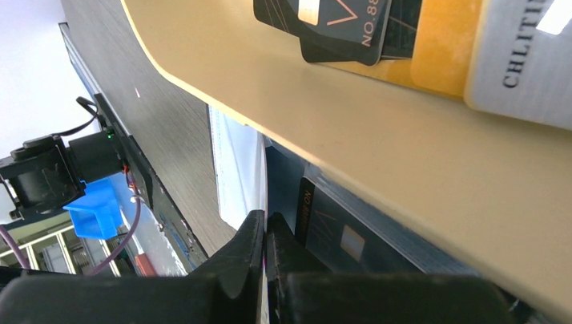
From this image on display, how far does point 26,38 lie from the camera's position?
1.894ft

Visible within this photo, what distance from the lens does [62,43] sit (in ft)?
2.033

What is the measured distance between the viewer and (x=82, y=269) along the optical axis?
3.866 metres

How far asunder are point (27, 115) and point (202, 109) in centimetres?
64.1

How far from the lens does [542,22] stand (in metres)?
0.055

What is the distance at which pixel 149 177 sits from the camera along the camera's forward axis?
422 mm

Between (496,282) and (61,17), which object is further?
(61,17)

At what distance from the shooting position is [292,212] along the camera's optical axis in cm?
14.1

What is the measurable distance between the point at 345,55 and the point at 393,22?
1.6cm

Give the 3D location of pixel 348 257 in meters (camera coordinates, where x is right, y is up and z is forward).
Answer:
(0.022, -0.033, 0.119)

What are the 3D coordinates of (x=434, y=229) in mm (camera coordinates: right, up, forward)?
(20, -9, 46)

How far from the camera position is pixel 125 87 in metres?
0.365

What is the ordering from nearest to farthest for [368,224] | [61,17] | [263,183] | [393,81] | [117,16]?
[393,81]
[368,224]
[263,183]
[117,16]
[61,17]

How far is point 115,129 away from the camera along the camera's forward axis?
18.38 inches

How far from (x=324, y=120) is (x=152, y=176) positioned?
376 mm

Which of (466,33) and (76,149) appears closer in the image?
(466,33)

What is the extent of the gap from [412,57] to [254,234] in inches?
2.66

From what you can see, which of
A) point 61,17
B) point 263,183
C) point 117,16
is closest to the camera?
point 263,183

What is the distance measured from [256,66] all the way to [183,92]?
0.461ft

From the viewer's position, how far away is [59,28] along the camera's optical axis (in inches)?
23.68

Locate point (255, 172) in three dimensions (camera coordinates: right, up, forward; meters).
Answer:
(-0.015, -0.005, 0.164)

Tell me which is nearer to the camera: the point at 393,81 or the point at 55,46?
the point at 393,81

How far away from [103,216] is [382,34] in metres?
0.872
